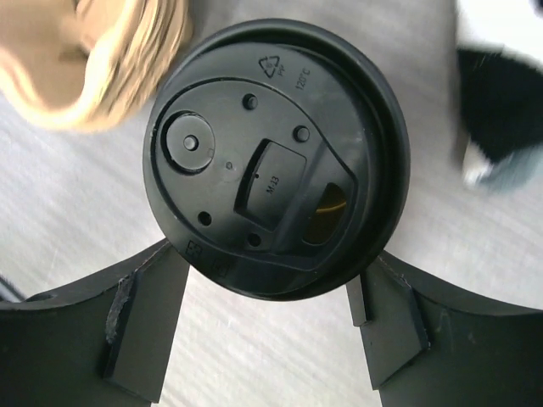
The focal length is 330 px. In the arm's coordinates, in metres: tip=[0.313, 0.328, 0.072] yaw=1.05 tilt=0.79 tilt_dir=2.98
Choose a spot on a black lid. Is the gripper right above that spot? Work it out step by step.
Black lid: at (276, 156)
Where the gripper would land: (266, 243)
Gap right in the image ~ 0.022 m
Gap up in the image ~ 0.039 m
Image right, in the arm's axes = (cos(yaw), sin(yaw)) = (cos(1.05), sin(1.05)) = (0.498, 0.867)
Image up, in the arm's axes = (-sin(yaw), cos(yaw)) = (-0.867, 0.498)
Move = gap right * image right + gap up * image up = 0.022 * (0.498, 0.867) + 0.039 * (-0.867, 0.498) = (-0.023, 0.038) m
Goal = tip + move = (0.313, 0.328) + (-0.023, 0.038) = (0.290, 0.366) m
Length of the move = sqrt((-0.023)**2 + 0.038**2) = 0.044 m
Lined up (within 0.02 m)? 0.044 >= 0.02, so no
